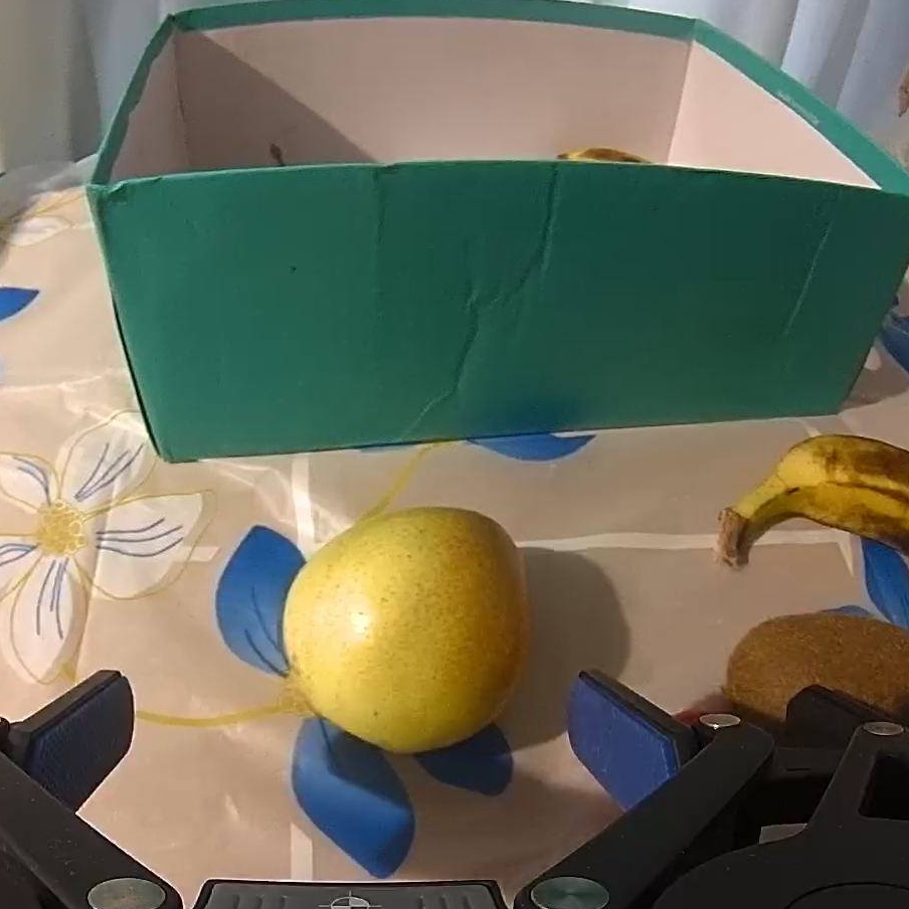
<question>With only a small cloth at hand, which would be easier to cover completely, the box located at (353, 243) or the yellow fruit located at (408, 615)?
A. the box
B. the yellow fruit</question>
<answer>B. the yellow fruit</answer>
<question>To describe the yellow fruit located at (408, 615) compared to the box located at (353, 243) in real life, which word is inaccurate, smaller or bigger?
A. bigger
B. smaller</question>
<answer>A. bigger</answer>
